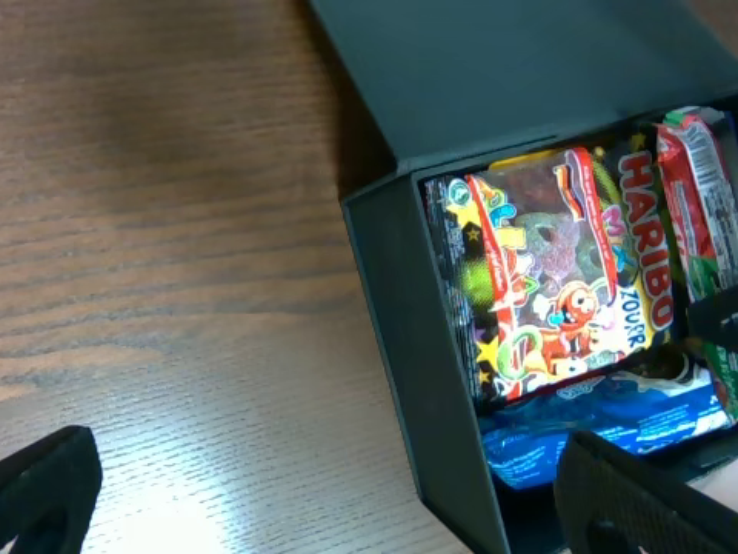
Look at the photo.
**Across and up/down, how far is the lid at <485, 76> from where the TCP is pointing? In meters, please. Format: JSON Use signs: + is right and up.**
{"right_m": 0.074, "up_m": 0.055}

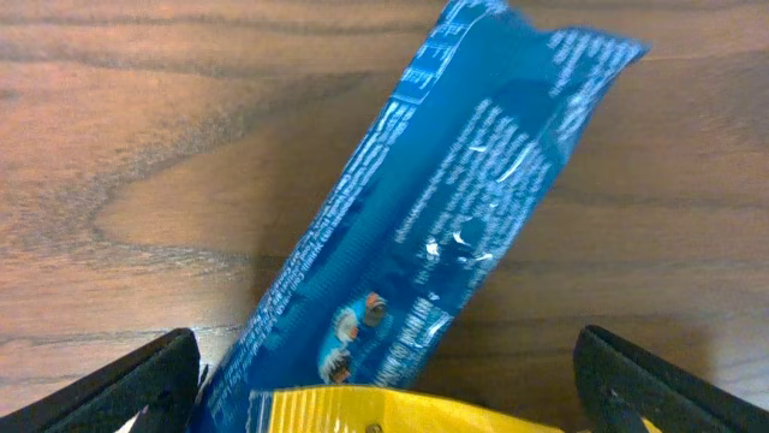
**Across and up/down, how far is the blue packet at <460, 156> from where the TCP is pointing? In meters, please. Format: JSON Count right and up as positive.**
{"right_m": 0.018, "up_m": 0.047}

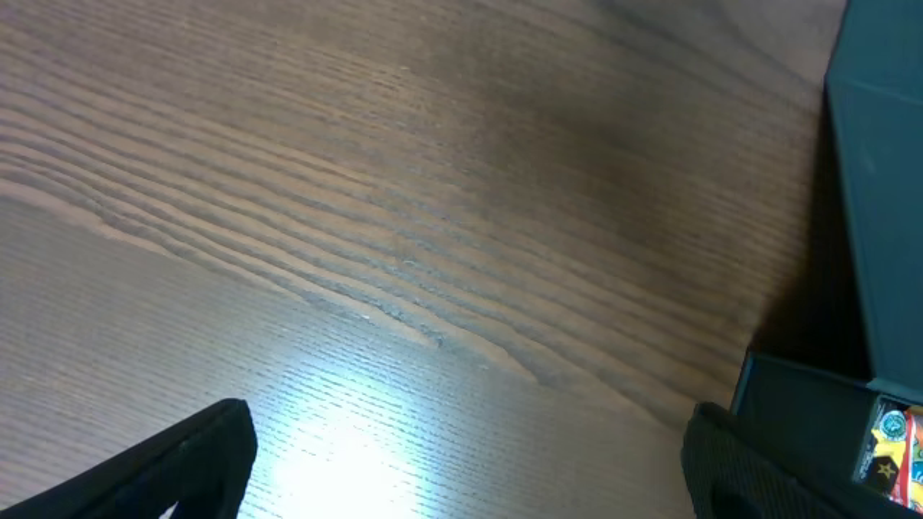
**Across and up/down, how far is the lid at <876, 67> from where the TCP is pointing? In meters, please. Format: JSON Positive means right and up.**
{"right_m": 0.238, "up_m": 0.055}

